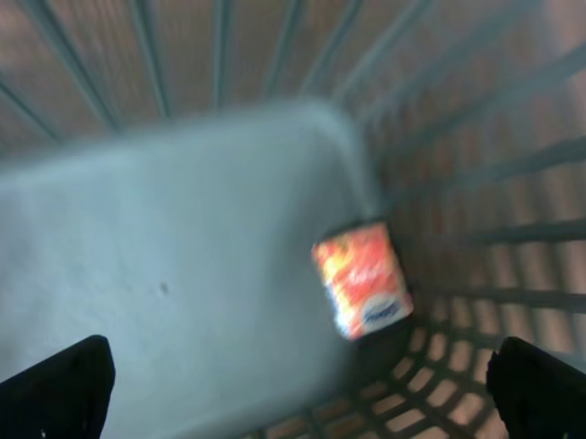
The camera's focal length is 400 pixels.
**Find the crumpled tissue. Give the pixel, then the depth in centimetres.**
I don't see the crumpled tissue anywhere in the frame.

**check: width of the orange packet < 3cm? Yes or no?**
No

